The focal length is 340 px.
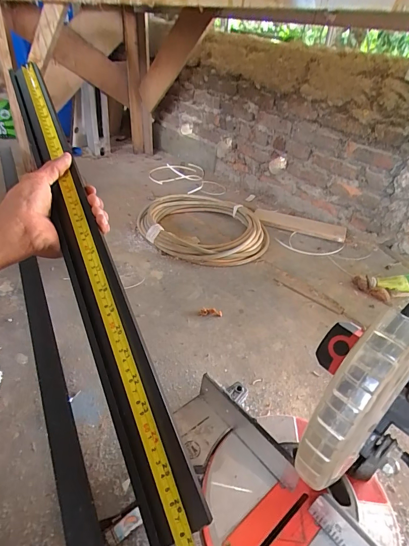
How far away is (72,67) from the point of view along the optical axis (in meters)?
1.456

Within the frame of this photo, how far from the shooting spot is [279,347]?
31.89 inches

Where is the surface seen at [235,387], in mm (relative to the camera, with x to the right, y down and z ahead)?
(63, 232, 689)

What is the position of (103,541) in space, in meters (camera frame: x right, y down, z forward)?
(-0.140, 0.371, 0.468)

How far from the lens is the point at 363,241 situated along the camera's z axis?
120.9 cm

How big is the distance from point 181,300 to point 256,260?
0.308 metres

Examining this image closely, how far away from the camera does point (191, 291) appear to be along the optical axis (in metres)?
0.942

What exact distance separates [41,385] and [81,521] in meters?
0.263

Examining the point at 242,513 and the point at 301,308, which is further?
the point at 301,308

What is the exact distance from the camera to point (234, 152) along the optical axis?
58.90 inches

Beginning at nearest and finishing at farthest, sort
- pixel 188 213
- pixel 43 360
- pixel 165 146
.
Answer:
pixel 43 360
pixel 188 213
pixel 165 146

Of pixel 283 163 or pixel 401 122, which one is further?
pixel 283 163

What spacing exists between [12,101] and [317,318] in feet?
4.779

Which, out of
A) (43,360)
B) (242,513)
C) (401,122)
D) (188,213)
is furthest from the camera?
(188,213)

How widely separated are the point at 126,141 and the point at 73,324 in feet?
4.735

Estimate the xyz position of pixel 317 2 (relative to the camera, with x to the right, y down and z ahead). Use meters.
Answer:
(0.138, -0.331, 0.414)

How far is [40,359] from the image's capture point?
70.5 cm

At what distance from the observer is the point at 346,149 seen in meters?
1.161

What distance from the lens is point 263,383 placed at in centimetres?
71.8

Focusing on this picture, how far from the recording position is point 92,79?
1.589m

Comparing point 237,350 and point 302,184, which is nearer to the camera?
point 237,350

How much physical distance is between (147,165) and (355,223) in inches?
40.04

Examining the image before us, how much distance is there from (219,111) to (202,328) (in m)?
1.001
